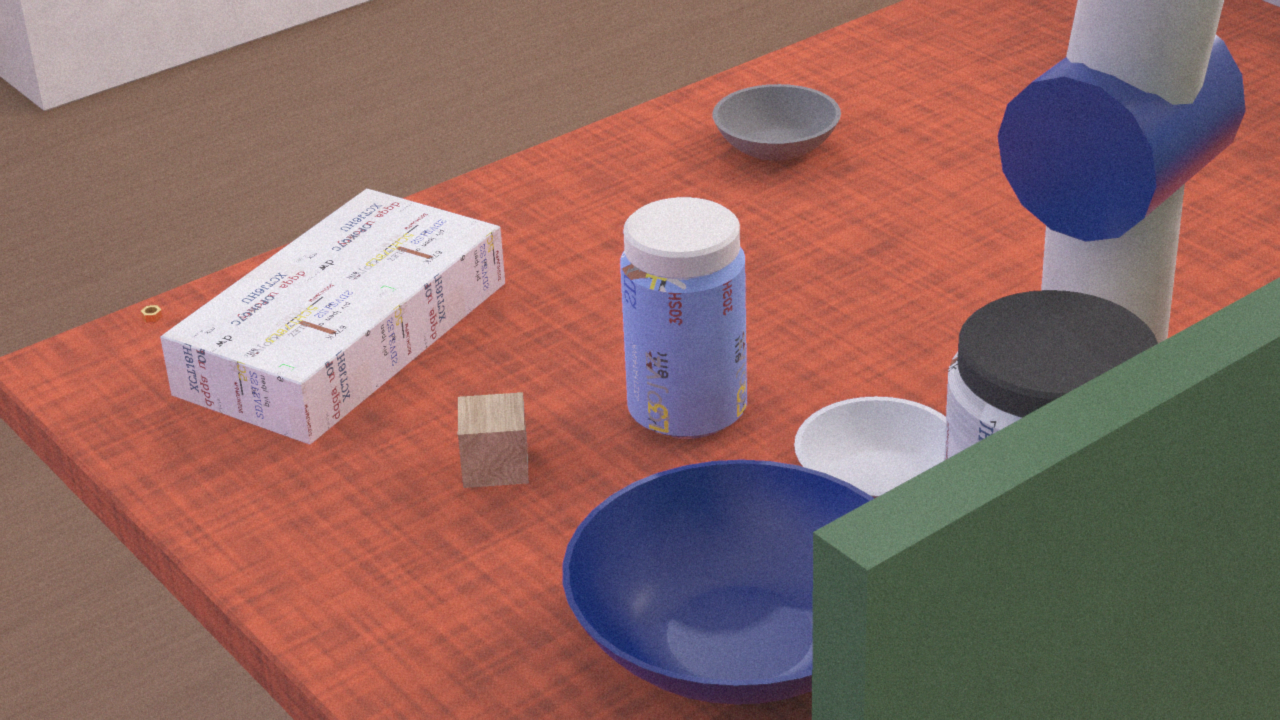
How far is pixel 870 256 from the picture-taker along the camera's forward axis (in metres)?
1.225

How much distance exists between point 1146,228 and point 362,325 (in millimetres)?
396

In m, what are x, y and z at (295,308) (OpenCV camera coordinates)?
(-0.179, -0.027, 1.132)

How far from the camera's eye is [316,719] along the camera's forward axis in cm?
94.5

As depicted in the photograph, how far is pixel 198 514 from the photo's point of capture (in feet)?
3.448

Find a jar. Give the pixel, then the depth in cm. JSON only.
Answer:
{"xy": [684, 317], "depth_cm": 104.0}

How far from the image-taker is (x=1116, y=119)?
92.9cm

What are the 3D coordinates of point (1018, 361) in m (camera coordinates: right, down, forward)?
(0.156, 0.001, 0.898)

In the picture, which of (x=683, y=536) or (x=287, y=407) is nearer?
(x=683, y=536)

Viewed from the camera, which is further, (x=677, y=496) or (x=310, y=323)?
(x=310, y=323)

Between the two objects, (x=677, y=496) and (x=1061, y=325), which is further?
(x=677, y=496)

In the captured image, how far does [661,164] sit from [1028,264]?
241 millimetres

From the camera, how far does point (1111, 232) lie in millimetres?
958

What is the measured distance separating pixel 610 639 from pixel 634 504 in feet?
0.251

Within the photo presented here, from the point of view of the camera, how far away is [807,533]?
989 millimetres

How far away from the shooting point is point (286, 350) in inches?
43.26

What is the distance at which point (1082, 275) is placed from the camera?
99.6 centimetres

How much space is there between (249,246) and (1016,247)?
146.8 cm
